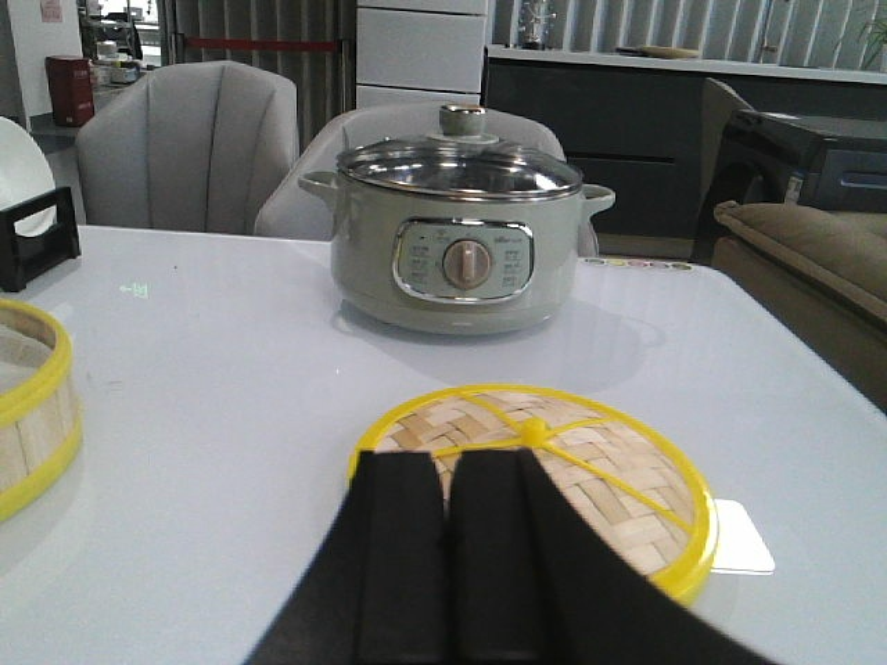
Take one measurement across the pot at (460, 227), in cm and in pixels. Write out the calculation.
Real size: about 25.3 cm
Edge pixels: (338, 157), (563, 299)
Apparent size = sqrt((563 - 338)^2 + (299 - 157)^2) = 266 px
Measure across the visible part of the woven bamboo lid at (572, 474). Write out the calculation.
Real size: about 21.2 cm
Edge pixels: (399, 407), (715, 531)
Apparent size = sqrt((715 - 399)^2 + (531 - 407)^2) = 339 px
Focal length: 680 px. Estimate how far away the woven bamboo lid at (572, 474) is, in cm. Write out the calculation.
Depth = focal length * real size / apparent size = 680 * 21.2 / 339 = 42.5 cm
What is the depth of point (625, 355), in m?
0.631
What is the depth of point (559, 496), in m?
0.104
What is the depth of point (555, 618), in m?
0.080
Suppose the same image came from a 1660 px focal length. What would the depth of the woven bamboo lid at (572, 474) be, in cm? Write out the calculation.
Depth = focal length * real size / apparent size = 1660 * 21.2 / 339 = 103.8 cm
